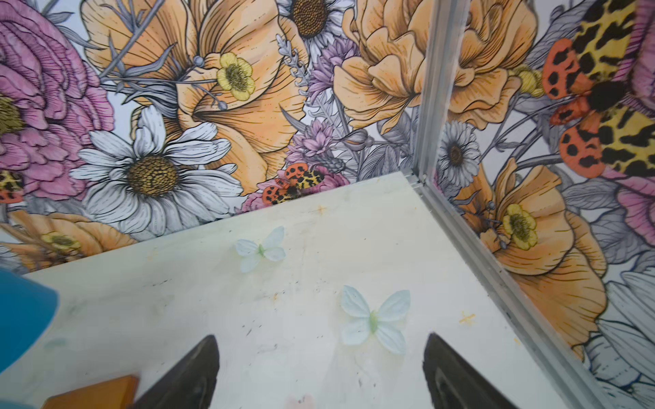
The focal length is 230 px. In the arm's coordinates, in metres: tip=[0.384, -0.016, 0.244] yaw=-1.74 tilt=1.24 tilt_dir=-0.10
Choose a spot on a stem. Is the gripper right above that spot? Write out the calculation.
Stem: at (549, 159)
Spot straight below the gripper: below the picture
Offset right in the picture ≈ 0.265 m
Offset up in the picture ≈ 0.209 m
Picture right, in the arm's axes = (cos(yaw), sin(yaw)) = (cos(-1.74), sin(-1.74)) = (-0.168, -0.986)
Picture up, in the arm's axes = (-sin(yaw), cos(yaw)) = (0.986, -0.168)
Move = offset right * picture right + offset up * picture up = 0.265 * (-0.168, -0.986) + 0.209 * (0.986, -0.168) = (0.162, -0.296) m
Target = tip + move = (0.384, -0.016) + (0.162, -0.296) = (0.546, -0.312) m
Length of the move = sqrt(0.162^2 + (-0.296)^2) = 0.337 m
Lined up (within 0.02 m)? 0.337 >= 0.02, so no
